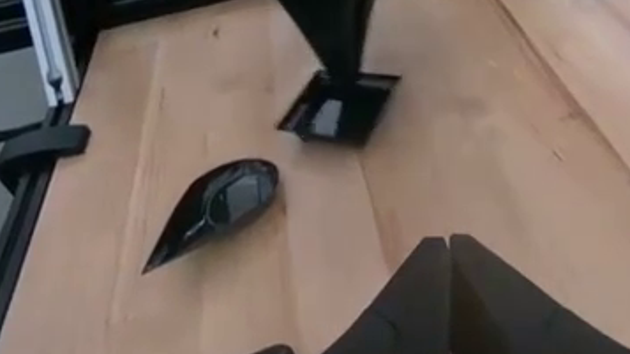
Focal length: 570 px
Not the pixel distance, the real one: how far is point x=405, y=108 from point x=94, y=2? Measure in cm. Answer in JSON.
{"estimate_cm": 30.9}

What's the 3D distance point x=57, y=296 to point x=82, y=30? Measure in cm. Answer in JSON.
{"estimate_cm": 27.2}

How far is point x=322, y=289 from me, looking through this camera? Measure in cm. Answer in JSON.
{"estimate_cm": 28.0}

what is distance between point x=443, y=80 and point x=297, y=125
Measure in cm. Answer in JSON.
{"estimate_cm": 10.2}

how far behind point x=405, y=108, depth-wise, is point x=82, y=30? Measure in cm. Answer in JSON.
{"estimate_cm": 14.5}

